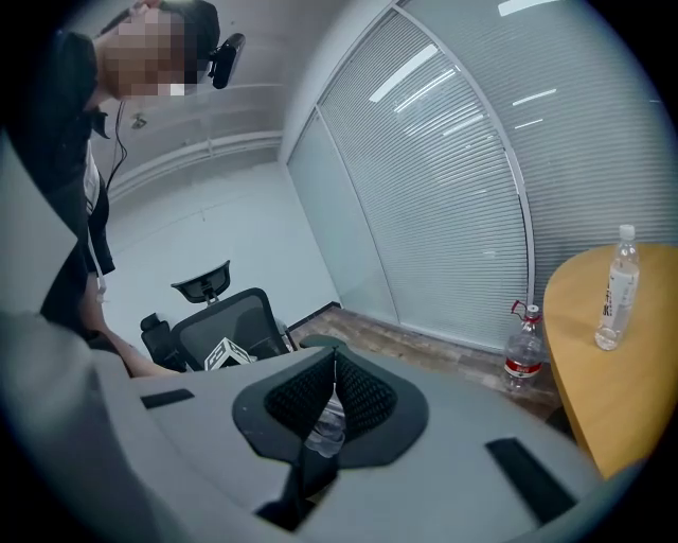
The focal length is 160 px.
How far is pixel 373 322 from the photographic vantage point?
1842mm

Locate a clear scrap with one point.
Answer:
(325, 434)

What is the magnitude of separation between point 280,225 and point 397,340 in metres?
2.139

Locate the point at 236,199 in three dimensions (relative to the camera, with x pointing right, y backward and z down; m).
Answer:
(-1.502, -1.986, -1.003)

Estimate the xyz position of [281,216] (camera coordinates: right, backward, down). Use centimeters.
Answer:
(-89.1, -226.9, -78.6)

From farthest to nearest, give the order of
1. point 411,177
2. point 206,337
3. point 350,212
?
point 350,212 > point 411,177 > point 206,337

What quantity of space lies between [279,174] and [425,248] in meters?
2.398

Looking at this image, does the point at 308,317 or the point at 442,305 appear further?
the point at 308,317

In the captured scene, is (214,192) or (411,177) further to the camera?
(214,192)

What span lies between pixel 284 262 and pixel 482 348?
2.436 metres

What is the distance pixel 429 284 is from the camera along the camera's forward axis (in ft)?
3.681

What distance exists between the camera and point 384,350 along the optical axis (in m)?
1.347

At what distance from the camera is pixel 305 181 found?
1.964m

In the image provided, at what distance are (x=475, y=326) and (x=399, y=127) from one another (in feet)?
4.644

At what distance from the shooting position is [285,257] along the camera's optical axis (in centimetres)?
229.7

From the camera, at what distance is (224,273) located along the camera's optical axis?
825 mm

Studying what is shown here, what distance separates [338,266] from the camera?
7.082 ft

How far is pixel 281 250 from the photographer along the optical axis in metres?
2.271
